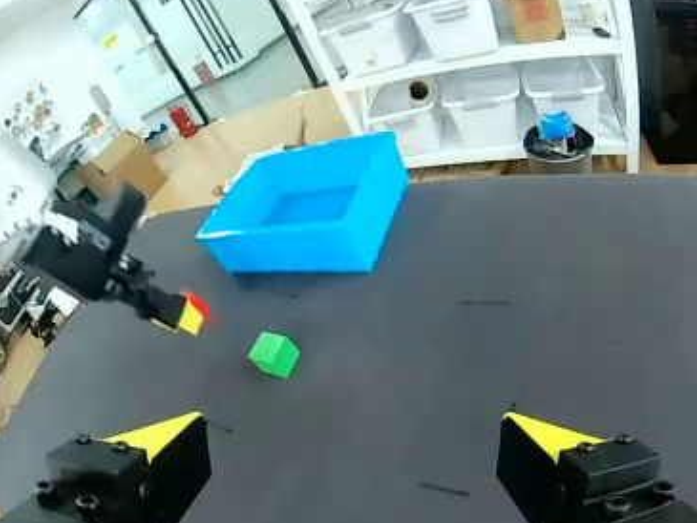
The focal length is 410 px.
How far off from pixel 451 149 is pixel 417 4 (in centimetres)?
61.3

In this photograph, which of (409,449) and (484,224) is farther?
(484,224)

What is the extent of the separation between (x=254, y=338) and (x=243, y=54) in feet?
12.489

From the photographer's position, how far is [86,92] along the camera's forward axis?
12.490 ft

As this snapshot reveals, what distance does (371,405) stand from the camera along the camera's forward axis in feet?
1.010

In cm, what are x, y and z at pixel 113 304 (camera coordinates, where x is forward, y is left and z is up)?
(62.3, 41.4, -7.1)

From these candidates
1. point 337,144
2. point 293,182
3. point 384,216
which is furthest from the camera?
point 293,182

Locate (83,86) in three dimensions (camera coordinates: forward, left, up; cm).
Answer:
(375.6, 320.5, 212.5)

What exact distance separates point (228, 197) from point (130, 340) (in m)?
0.252

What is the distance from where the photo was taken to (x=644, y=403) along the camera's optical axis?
0.209m

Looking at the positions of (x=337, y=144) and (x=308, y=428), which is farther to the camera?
(x=337, y=144)

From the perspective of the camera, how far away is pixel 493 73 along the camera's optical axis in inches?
55.00

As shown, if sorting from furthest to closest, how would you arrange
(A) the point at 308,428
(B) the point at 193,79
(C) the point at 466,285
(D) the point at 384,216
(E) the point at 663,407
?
(B) the point at 193,79 → (D) the point at 384,216 → (C) the point at 466,285 → (A) the point at 308,428 → (E) the point at 663,407

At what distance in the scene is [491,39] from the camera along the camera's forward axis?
111.8 centimetres

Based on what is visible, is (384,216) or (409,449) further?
(384,216)

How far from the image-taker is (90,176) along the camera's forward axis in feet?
9.705

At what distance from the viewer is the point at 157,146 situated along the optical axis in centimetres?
399.4

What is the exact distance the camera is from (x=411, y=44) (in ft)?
4.361

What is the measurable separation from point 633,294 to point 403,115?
138.5 centimetres

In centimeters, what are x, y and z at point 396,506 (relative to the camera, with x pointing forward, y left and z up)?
(23.9, -3.1, -16.8)

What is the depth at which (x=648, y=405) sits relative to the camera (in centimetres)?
20.6

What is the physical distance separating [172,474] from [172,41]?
4.535m

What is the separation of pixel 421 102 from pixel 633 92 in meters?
0.818
